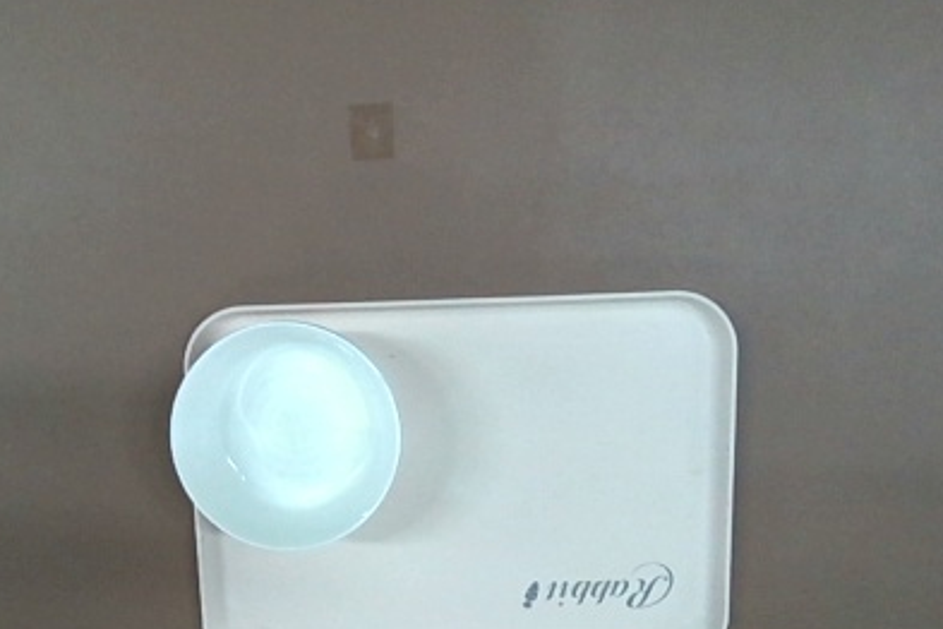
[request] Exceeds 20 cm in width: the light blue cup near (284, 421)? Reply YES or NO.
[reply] NO.
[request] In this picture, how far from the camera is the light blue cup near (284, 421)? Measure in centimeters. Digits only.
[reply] 51.9
